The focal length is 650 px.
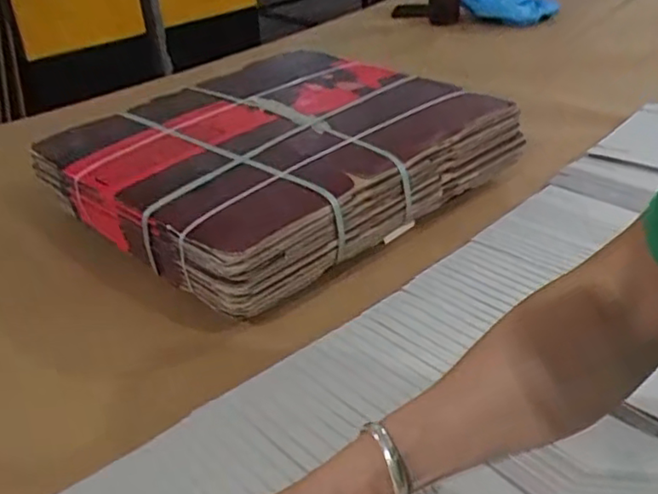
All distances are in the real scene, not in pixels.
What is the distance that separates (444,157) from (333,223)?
19.7 cm

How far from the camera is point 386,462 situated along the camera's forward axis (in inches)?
15.07

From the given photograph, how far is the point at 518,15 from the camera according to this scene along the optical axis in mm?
1521

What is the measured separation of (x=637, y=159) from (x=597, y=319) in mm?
623

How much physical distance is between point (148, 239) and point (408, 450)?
42.1 centimetres

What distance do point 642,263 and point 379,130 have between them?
490 mm

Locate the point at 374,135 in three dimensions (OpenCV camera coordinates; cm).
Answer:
(5.8, -13.9, 81.5)

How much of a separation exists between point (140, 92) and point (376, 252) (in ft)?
3.35

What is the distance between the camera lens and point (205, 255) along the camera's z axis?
62.3 centimetres

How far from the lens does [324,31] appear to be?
1.58 metres

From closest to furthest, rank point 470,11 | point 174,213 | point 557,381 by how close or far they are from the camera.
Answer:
point 557,381 → point 174,213 → point 470,11

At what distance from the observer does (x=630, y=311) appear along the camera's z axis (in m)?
0.37

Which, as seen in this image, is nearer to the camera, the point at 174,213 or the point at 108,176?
the point at 174,213

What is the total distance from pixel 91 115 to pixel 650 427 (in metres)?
1.42

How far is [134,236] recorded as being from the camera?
732 mm

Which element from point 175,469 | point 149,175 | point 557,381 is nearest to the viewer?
point 557,381

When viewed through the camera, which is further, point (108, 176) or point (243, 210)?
point (108, 176)

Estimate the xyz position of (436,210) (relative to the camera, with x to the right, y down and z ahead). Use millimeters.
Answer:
(137, -46, 829)

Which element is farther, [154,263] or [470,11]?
[470,11]

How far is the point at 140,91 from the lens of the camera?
5.182 feet

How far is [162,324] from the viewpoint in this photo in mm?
679

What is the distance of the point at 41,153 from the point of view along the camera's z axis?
867 millimetres

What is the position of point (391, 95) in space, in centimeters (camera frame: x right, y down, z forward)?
(9.2, -22.0, 94.9)
